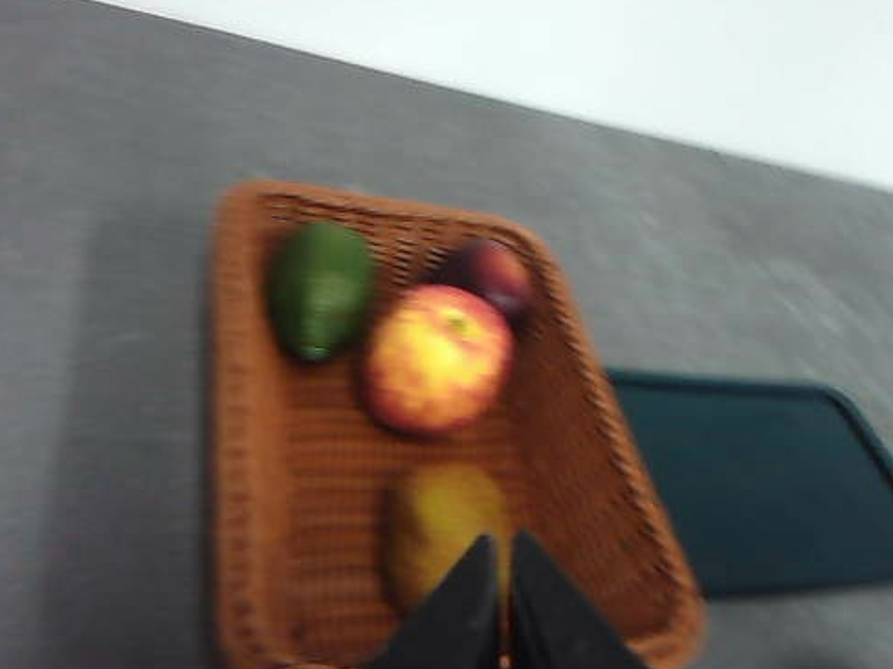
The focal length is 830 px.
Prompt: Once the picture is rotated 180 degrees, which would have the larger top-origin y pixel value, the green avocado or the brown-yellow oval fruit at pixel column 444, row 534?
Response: The green avocado

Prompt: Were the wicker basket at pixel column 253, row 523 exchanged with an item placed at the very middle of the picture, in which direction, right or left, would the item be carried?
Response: Left

